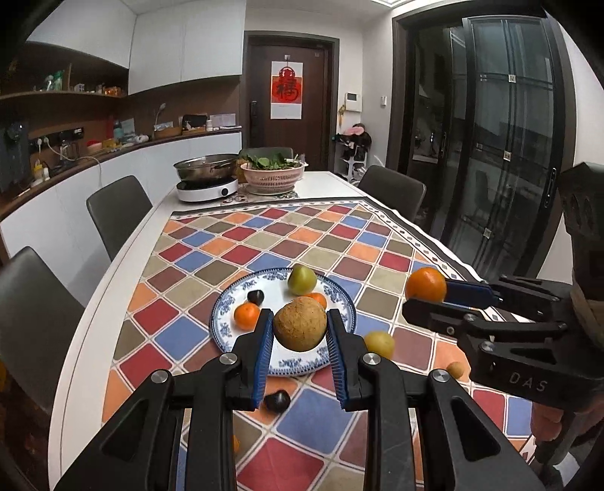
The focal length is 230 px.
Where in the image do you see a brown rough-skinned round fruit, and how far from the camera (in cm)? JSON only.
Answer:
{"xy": [300, 329], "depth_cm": 10.4}

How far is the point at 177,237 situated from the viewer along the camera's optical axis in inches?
22.20

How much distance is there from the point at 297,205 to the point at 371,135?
5.821 ft

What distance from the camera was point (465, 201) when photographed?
1227 mm

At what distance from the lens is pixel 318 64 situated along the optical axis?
1.86 meters

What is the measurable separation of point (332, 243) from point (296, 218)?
0.16 metres

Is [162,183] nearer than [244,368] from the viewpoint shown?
No

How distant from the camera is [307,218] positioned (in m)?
0.68

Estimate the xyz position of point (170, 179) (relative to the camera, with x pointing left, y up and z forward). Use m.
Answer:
(1.119, 0.671, 1.716)

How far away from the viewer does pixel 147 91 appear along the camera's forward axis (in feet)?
4.14

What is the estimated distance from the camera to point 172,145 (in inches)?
62.01

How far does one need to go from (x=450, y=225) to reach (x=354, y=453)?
1625 millimetres

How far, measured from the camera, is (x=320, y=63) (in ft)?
6.10

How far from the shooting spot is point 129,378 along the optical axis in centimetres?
22.4

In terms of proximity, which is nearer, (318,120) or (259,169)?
(259,169)

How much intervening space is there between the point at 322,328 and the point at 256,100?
2.49 m

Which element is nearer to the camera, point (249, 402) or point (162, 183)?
point (249, 402)

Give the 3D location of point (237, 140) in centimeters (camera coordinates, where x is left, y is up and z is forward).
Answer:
(52.5, 98.3, 174.4)
